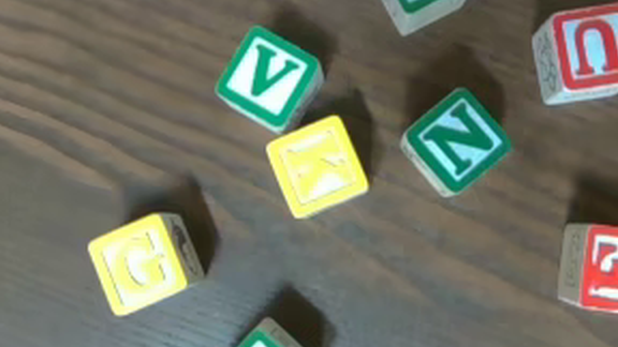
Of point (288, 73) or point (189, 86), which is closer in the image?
point (288, 73)

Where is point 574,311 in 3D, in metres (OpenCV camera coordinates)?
(0.106, 0.055, 0.276)

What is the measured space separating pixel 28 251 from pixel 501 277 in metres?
0.195

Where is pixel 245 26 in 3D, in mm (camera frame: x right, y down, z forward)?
(-27, -62, 295)

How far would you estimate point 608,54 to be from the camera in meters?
0.253

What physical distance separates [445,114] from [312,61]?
53 mm

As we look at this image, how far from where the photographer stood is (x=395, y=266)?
0.283 meters

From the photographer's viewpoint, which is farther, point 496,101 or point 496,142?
point 496,101

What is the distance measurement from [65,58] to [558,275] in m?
0.224

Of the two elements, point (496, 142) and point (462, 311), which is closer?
point (496, 142)

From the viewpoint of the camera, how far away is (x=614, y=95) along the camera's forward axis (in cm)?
28.1

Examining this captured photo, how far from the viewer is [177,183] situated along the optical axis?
292 millimetres

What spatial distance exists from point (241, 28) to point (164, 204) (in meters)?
0.081

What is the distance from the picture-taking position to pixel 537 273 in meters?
0.278

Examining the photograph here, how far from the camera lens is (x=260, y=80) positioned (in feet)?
0.858

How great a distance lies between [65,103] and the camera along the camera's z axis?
11.75 inches

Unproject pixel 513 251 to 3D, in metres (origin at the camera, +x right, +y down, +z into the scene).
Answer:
(0.083, 0.031, 0.280)

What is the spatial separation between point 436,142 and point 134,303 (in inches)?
4.96

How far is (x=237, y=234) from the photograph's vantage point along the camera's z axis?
289mm

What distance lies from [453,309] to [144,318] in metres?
0.126

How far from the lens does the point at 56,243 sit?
29.4 cm
